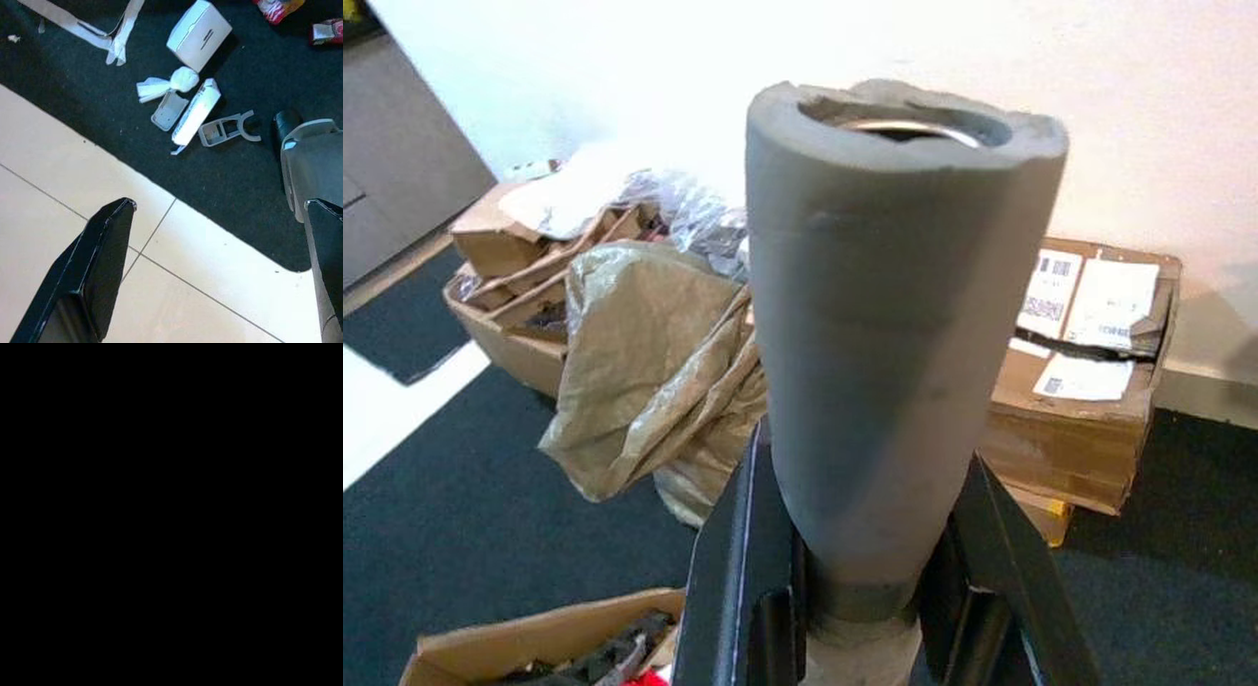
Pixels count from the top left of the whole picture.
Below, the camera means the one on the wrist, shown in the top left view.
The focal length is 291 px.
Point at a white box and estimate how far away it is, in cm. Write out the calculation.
Pixel: (198, 30)
Edge pixels: (179, 19), (217, 49)
Size in pixels = √((217 − 179)² + (49 − 19)²) = 48 px
True size ≈ 8.9 cm
Depth = focal length × true size ÷ size in pixels = 291 × 8.9 ÷ 48 = 54.0 cm
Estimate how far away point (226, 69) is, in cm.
57.9
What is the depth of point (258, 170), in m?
0.630
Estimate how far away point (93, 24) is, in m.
0.588
